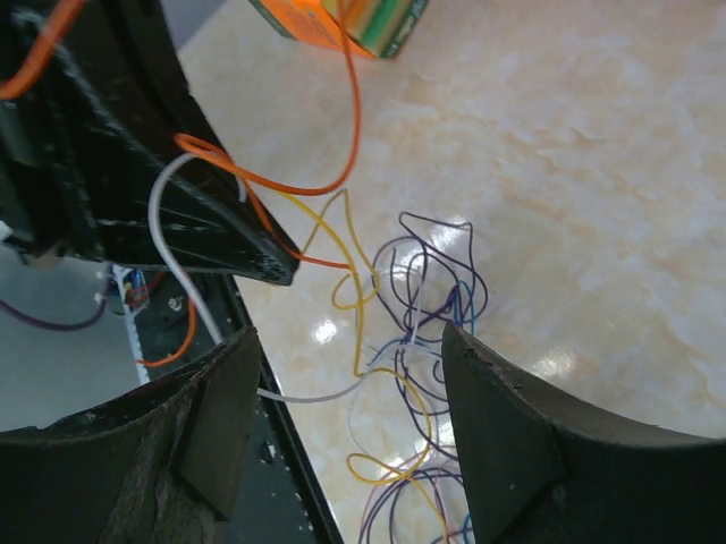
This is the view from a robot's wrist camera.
Q: side-to-side offset of the orange box at pixel 298,19 from fingertips
Report lengths in cm.
A: Left 5.6 cm.
Q: Compute the distance along the gripper's forward axis from the finger tips to the orange box at pixel 298,19. Report lengths in cm.
A: 37.7 cm.
